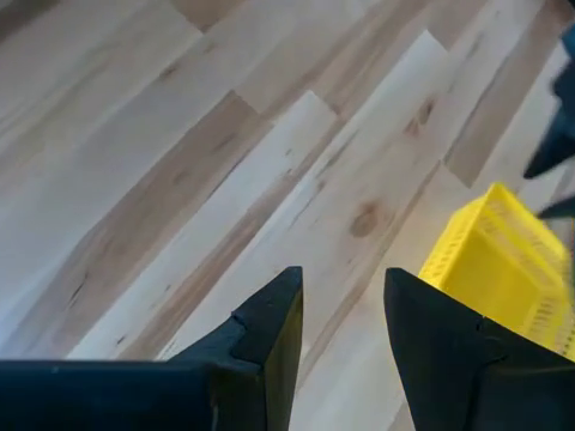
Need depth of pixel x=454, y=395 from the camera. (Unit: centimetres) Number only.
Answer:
6.5
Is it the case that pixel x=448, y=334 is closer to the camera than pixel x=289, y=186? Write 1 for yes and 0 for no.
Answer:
1
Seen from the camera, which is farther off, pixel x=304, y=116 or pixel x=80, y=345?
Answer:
pixel x=304, y=116
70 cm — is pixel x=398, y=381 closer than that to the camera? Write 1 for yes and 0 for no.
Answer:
1
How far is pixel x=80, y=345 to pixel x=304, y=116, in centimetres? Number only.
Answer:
23.4
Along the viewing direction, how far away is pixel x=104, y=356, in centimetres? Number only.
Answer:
26.1
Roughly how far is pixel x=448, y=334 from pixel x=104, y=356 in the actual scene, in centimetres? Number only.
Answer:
25.4
